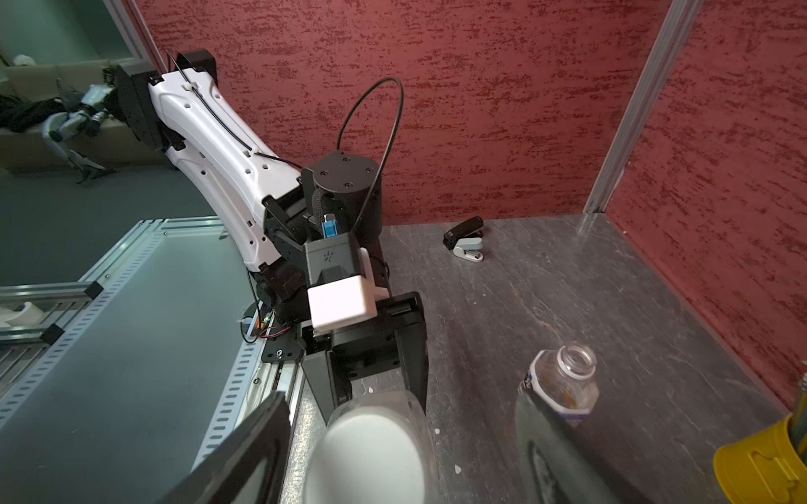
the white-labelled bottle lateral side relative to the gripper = Right.
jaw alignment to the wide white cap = 0.4 inches left; 0.2 inches down.
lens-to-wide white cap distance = 3.5 inches.
